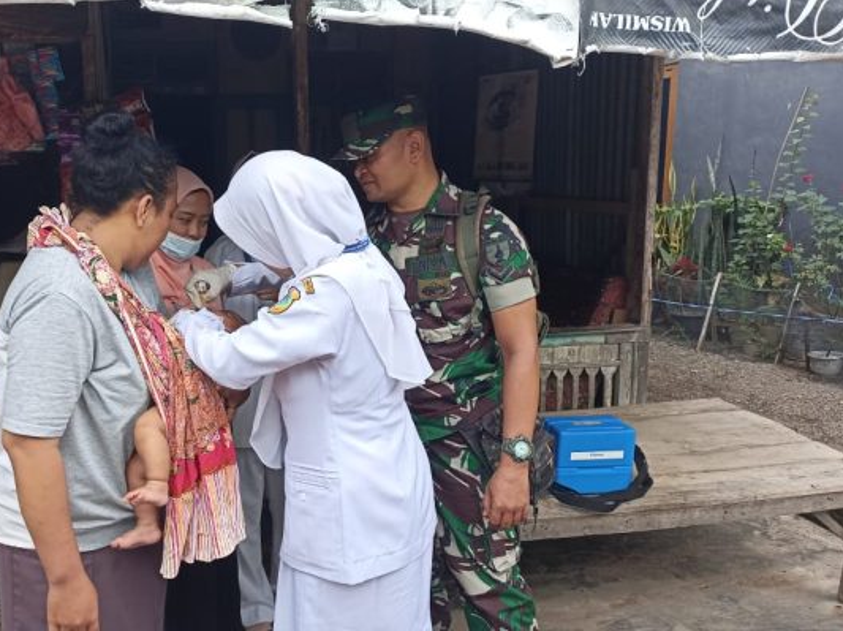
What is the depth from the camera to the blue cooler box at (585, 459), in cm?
307.4
